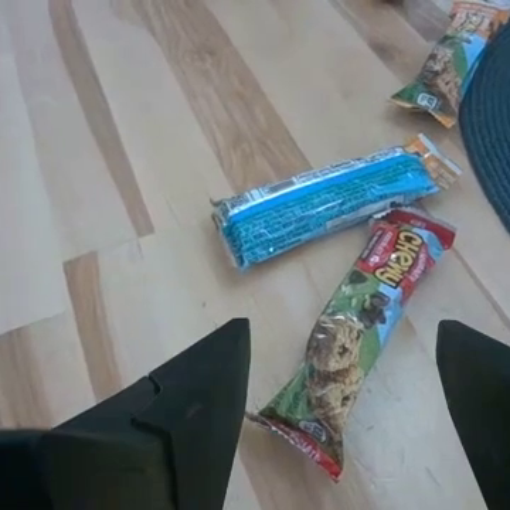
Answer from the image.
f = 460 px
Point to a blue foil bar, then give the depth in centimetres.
(x=322, y=201), 22.1 cm
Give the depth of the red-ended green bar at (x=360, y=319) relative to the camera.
18.8 cm.
